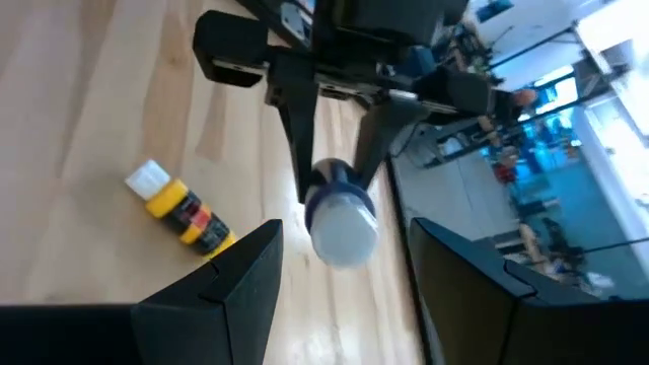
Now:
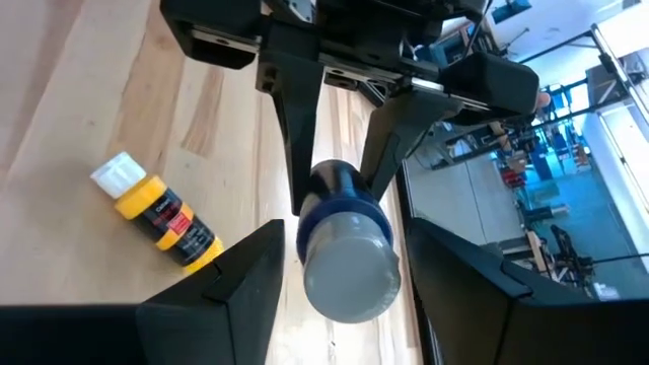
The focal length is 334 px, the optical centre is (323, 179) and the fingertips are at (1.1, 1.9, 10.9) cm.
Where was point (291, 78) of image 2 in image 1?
[293, 95]
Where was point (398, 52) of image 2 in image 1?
[375, 71]
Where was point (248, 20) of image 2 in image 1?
[260, 52]
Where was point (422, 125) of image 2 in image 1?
[399, 127]
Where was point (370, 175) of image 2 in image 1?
[360, 170]
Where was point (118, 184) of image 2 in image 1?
[148, 187]
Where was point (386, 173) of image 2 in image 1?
[372, 167]
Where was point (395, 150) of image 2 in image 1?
[380, 148]
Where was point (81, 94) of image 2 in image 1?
[111, 112]
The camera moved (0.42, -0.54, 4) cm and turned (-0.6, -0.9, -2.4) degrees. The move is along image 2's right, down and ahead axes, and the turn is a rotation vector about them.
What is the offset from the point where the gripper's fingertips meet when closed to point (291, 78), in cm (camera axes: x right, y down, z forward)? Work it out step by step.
In image 1: (293, 95)
Lens distortion: small
Without the rotation = (293, 95) rotated by (0.6, 0.9, 2.4) degrees = (302, 90)
Disparity in y = 90 − 78 = 12 px
Pixels from centre = 90 − 179 = -89 px
Depth = (focal length × move down − pixels from centre × move ahead) ÷ disparity = (334 × (-0.54) − (-89) × 4) ÷ 12 = (-180.36 − (-356)) ÷ 12 = 175.64 ÷ 12 = 14.6 cm
Right of the camera = (x − centre x) × depth ÷ focal length = (291 − 323) × 14.6 ÷ 334 = -1.4 cm
Down from the camera = (y − centre y) × depth ÷ focal length = (78 − 179) × 14.6 ÷ 334 = -4.4 cm
Offset = (right, down, depth) − fingertips = (-1.4, -4.4, 14.6) − (1.1, 1.9, 10.9) = (-2.5, -6.3, 3.7) cm
Between the fingers? no
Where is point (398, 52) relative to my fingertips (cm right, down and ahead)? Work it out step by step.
In image 1: (375, 71)
Lens distortion: small, but the shift is too small to rely on once the turn is undone
Depth ≈ 16.3 cm
Right of the camera = (x − centre x) × depth ÷ focal length = (398 − 323) × 16.3 ÷ 334 = 3.7 cm
Down from the camera = (y − centre y) × depth ÷ focal length = (52 − 179) × 16.3 ÷ 334 = -6.2 cm
Offset = (right, down, depth) − fingertips = (3.7, -6.2, 16.3) − (1.1, 1.9, 10.9) = (2.6, -8.1, 5.4) cm
Between the fingers? no
